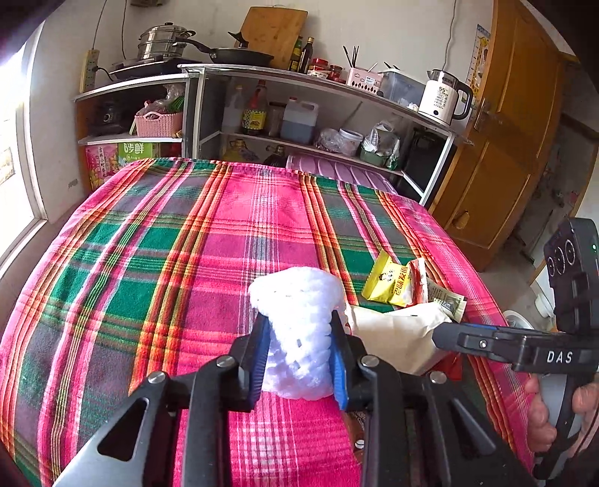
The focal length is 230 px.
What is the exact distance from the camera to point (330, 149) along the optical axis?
1.028 meters

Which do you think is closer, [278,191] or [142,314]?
[142,314]

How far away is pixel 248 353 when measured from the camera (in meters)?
0.084

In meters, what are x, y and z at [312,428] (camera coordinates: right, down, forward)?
(0.010, 0.102, 0.110)

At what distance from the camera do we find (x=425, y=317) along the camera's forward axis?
14.5 centimetres

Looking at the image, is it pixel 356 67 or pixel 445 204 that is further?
pixel 445 204

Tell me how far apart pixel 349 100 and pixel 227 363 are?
1.307 meters

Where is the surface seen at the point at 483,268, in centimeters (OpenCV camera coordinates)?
(136.4, 7.4, 125.9)

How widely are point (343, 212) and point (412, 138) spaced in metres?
1.135

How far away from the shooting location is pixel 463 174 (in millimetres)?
848

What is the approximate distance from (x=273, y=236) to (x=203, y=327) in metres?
0.123

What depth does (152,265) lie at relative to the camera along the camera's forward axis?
173mm

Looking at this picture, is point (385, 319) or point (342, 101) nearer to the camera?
point (385, 319)

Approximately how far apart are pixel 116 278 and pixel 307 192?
0.914 ft

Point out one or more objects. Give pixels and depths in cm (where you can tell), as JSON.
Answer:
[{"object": "white foam mesh fruit sleeve", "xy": [300, 315]}, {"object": "crumpled beige paper bag", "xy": [397, 333], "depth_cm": 14.1}, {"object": "yellow snack packet", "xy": [388, 283], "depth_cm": 19.6}, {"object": "tabletop", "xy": [150, 270], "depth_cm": 16.8}]

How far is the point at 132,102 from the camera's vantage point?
2.232 feet

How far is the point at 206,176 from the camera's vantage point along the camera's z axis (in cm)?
31.1

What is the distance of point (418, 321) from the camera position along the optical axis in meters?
0.144
